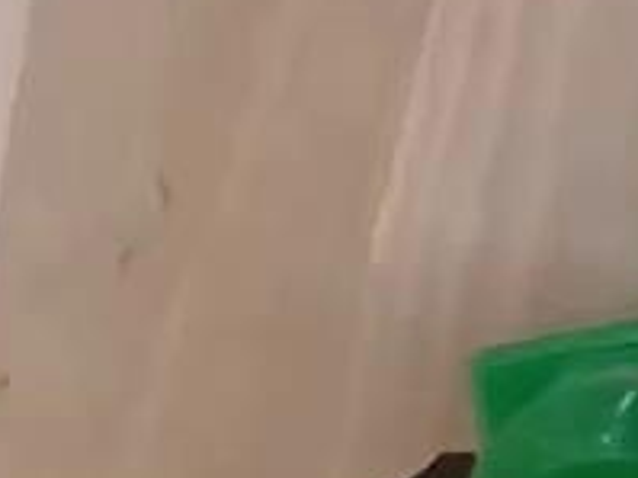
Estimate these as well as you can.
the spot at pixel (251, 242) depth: 4.8 inches
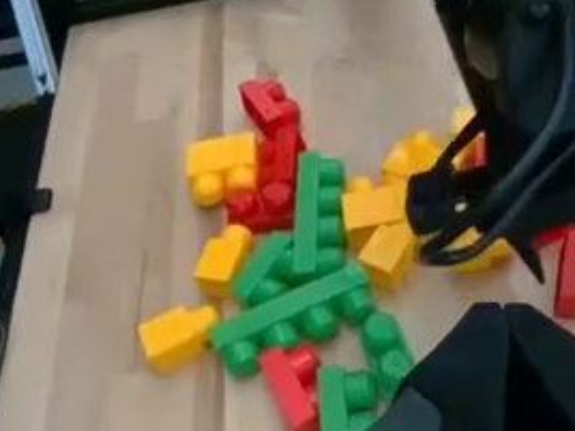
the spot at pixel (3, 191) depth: 31.4 inches
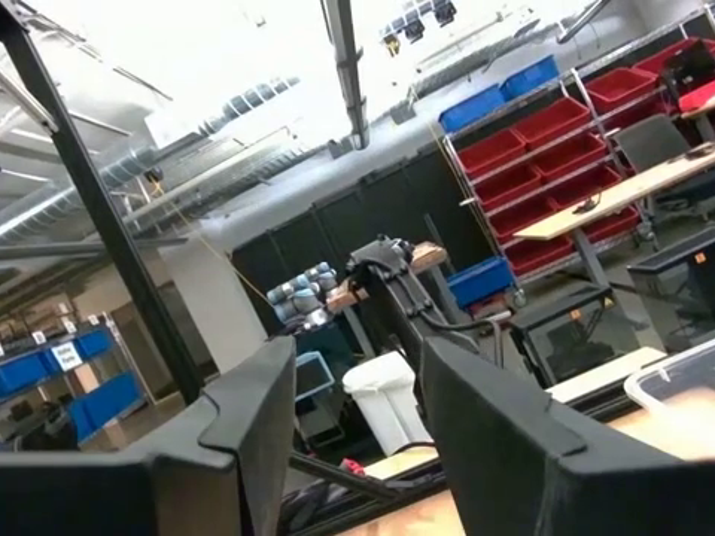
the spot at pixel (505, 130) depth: 172.7 inches
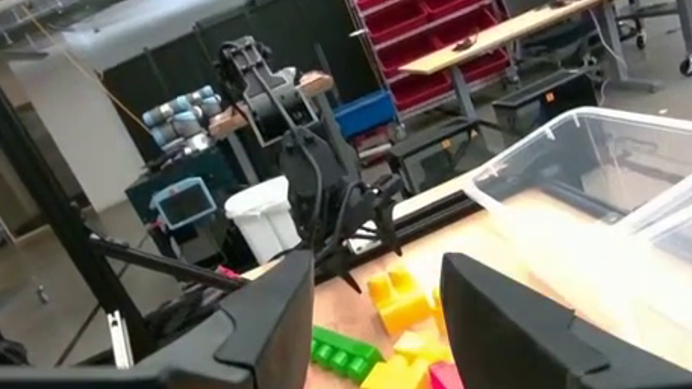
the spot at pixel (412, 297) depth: 25.1 inches
